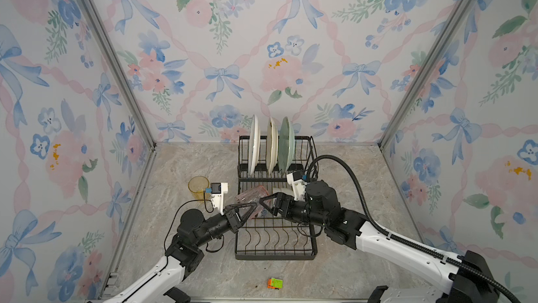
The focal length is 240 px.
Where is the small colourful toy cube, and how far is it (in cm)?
(272, 283), 79.3 cm
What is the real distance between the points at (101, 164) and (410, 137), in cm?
126.0
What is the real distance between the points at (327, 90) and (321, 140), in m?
0.279
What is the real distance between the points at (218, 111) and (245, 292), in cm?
75.9
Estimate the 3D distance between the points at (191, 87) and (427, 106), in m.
0.963
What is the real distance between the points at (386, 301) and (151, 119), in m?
1.133
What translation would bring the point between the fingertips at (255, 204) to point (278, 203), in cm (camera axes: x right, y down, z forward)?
6.2, -1.2, -6.2
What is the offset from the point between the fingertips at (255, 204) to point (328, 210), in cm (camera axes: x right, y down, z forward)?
17.5, -0.7, -13.9
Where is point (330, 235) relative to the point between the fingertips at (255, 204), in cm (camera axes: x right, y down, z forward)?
18.1, 5.3, -13.9
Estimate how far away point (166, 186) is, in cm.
106.4
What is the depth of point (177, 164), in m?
1.144
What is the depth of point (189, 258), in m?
0.596
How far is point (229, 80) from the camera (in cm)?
100.4
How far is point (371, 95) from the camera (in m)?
1.055
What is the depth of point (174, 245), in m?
0.628
